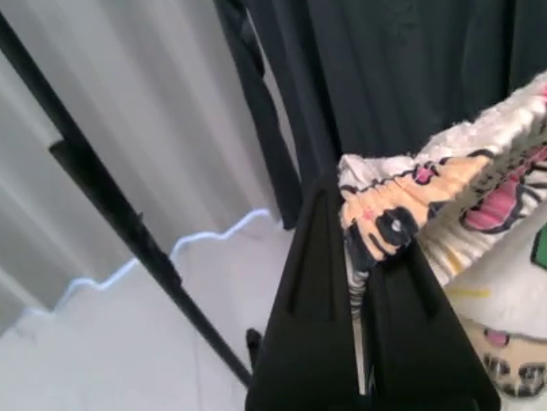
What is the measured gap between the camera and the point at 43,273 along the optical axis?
140.7cm

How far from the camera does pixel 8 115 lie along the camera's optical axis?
111.3 cm

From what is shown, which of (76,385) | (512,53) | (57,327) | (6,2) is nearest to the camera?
(512,53)

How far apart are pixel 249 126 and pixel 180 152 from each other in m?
0.209

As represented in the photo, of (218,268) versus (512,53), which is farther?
(218,268)

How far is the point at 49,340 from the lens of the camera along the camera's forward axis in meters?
1.364

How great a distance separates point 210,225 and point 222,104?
421 mm

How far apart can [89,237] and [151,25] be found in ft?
2.188

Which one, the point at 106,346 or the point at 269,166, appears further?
the point at 106,346

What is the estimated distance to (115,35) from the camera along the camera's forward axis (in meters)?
1.057

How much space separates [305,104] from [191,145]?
0.708 metres

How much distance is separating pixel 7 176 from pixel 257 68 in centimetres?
87.4

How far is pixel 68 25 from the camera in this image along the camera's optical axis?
3.370 ft

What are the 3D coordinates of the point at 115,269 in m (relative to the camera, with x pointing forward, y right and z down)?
(1.461, -0.503, 0.206)

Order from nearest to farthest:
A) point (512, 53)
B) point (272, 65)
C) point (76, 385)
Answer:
point (512, 53) → point (272, 65) → point (76, 385)

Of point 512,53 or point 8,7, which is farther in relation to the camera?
point 8,7

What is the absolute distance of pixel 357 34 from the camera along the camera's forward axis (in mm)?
509

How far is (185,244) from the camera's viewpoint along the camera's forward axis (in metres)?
1.477

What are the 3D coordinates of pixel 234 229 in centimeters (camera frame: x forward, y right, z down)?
(145.7, -12.3, 7.6)

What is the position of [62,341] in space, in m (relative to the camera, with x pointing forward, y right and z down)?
(1.341, -0.612, 0.397)

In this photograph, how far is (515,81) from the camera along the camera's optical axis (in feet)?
1.362

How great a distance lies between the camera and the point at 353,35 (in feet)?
1.691

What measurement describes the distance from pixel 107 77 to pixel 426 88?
873 millimetres
